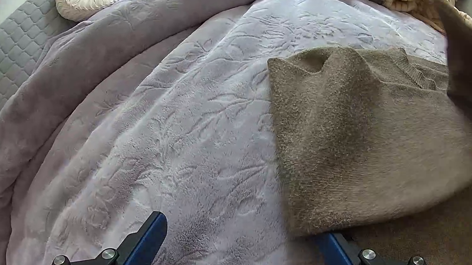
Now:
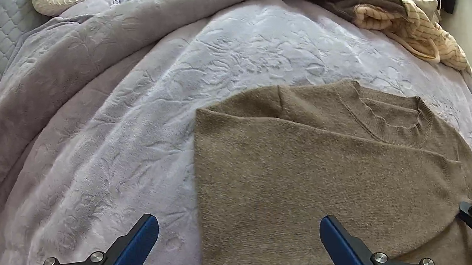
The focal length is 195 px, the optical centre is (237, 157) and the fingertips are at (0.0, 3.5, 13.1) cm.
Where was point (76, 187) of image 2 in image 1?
[117, 152]
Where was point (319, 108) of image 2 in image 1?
[378, 68]
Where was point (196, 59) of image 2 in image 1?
[249, 29]
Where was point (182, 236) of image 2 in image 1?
[261, 194]
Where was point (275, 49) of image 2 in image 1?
[324, 22]
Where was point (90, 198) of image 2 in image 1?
[135, 161]
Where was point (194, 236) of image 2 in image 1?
[276, 193]
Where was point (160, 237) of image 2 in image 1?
[230, 198]
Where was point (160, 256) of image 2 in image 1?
[229, 223]
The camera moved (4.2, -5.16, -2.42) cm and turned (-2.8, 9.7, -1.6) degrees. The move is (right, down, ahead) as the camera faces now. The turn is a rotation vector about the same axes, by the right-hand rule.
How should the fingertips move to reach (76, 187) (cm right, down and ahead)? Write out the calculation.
Same point in image 1: (117, 152)
Lens distortion: too large to triangulate
Depth by eye: about 17.4 cm
Right of the camera: about -19.3 cm
Down from the camera: about 3.5 cm
From the fingertips = (right, down, depth) - fingertips = (-19.3, 3.5, 17.4) - (0.0, 3.5, 13.1) = (-19.3, 0.0, 4.3) cm
Between the fingers? no
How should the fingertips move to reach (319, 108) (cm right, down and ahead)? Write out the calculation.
Same point in image 1: (378, 68)
Lens distortion: too large to triangulate
Depth by eye: about 20.8 cm
Right of the camera: about 9.6 cm
Down from the camera: about -5.7 cm
From the fingertips = (right, down, depth) - fingertips = (9.6, -5.7, 20.8) - (0.0, 3.5, 13.1) = (9.6, -9.2, 7.7) cm
Between the fingers? no
